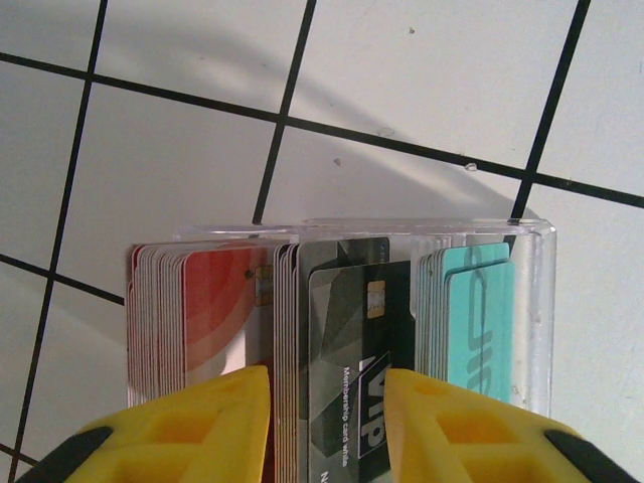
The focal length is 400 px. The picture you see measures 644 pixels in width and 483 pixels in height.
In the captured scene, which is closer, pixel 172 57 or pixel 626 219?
pixel 626 219

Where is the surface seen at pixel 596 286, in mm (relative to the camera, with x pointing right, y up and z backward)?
(101, -16, -145)

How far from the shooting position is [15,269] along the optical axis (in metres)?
0.203

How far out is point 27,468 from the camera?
0.682 feet

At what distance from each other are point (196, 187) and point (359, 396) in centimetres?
11.6

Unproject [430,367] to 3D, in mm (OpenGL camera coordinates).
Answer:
(29, -33, -106)

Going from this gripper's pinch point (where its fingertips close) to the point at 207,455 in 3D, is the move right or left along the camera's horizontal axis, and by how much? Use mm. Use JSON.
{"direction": "left", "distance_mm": 18}

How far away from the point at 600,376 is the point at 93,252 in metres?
0.224

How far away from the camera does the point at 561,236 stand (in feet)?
0.480

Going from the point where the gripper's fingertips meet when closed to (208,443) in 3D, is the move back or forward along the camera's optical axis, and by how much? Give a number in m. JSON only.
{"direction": "back", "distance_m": 0.033}

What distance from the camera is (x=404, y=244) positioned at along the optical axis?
0.400ft

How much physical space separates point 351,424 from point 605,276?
0.353 feet

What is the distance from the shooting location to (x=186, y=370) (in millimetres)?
92

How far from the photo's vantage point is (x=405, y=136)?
157mm

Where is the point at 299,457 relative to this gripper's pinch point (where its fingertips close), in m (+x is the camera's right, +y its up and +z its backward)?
(-0.007, -0.022, -0.011)

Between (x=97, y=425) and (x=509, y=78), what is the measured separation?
16.4 cm

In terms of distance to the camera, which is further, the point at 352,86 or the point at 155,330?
the point at 352,86

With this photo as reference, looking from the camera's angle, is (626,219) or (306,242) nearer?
(306,242)

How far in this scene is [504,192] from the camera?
15.0 cm

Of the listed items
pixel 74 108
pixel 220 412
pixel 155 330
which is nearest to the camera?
pixel 220 412

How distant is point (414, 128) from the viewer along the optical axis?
15.6 centimetres

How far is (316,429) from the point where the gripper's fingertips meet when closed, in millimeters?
20

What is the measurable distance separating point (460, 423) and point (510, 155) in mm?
112

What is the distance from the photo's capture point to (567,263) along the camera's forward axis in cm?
14.6

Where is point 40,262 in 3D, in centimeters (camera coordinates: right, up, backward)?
(-14.1, -0.9, -20.0)

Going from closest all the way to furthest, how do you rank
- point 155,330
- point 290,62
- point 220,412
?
point 220,412 → point 155,330 → point 290,62

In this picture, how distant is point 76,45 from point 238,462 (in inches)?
8.17
